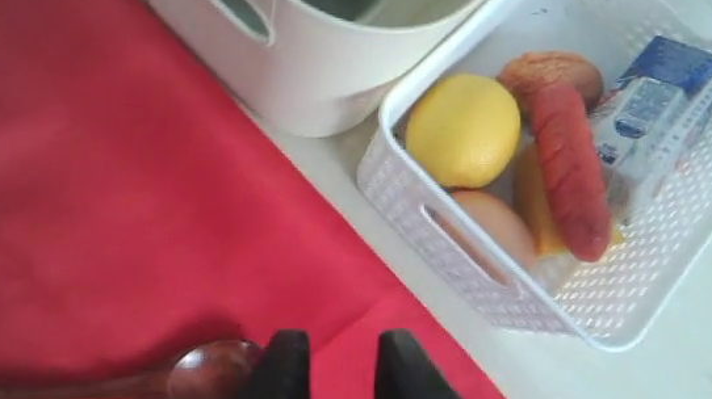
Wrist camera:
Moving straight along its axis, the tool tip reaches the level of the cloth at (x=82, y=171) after 0.206 metres.
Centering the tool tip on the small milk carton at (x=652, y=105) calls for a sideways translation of 0.167 metres to the right.
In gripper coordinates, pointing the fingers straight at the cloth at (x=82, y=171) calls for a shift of 0.126 metres to the left and 0.026 metres down.
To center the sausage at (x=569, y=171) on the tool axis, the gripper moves 0.113 metres to the right and 0.026 metres down.
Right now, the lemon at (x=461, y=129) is 0.219 metres from the gripper tips.
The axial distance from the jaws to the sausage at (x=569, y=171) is 0.201 metres.
